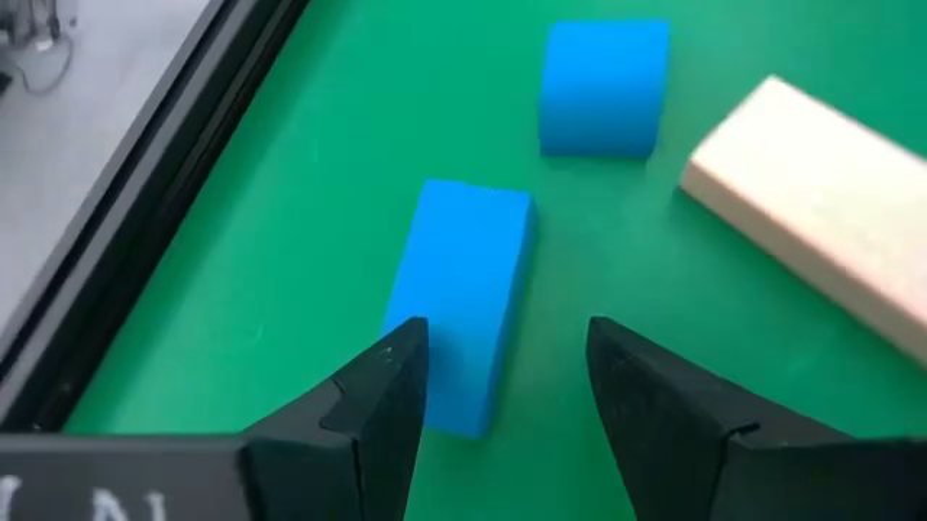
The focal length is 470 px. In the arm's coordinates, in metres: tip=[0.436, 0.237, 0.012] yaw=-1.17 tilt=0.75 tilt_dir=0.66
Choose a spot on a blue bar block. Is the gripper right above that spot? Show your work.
Blue bar block: pixel (464, 298)
Going straight down, the gripper lands at: (510, 345)
Offset right in the image ~ -0.010 m
Offset up in the image ~ 0.011 m
Image right, in the arm's axes = (cos(yaw), sin(yaw)) = (cos(-1.17), sin(-1.17)) = (0.390, -0.921)
Image up, in the arm's axes = (-sin(yaw), cos(yaw)) = (0.921, 0.390)
Move = offset right * image right + offset up * image up = -0.010 * (0.390, -0.921) + 0.011 * (0.921, 0.390) = (0.006, 0.014) m
Goal = tip + move = (0.436, 0.237) + (0.006, 0.014) = (0.442, 0.251) m
Distance to move = sqrt(0.006**2 + 0.014**2) = 0.015 m
Lined up (within 0.02 m)? 0.015 < 0.02, so yes
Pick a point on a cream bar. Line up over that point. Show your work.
Cream bar: pixel (819, 196)
Going straight down, the gripper lands at: (510, 345)
Offset right in the image ~ 0.068 m
Offset up in the image ~ 0.027 m
Image right, in the arm's axes = (cos(yaw), sin(yaw)) = (cos(-1.17), sin(-1.17)) = (0.390, -0.921)
Image up, in the arm's axes = (-sin(yaw), cos(yaw)) = (0.921, 0.390)
Move = offset right * image right + offset up * image up = 0.068 * (0.390, -0.921) + 0.027 * (0.921, 0.390) = (0.051, -0.052) m
Goal = tip + move = (0.436, 0.237) + (0.051, -0.052) = (0.487, 0.185) m
Distance to move = sqrt(0.051**2 + (-0.052)**2) = 0.073 m
Lined up before the move (within 0.02 m)? 0.073 >= 0.02, so no
